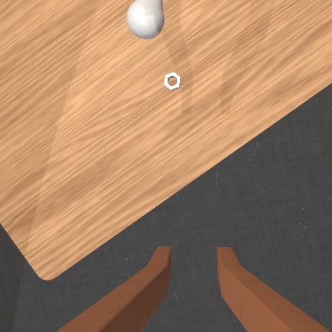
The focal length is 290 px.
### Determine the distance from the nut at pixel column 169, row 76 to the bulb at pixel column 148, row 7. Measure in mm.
Around 55 millimeters, point to point.

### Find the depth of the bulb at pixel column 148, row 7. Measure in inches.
Roughly 8.2 inches from the viewpoint.

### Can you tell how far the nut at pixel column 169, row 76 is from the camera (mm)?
Somewhere near 236 millimeters.

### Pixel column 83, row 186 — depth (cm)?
Roughly 26.2 centimeters from the viewpoint.

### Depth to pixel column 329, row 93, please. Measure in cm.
Maybe 22.6 centimeters.

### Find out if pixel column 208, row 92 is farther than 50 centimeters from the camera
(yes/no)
No.

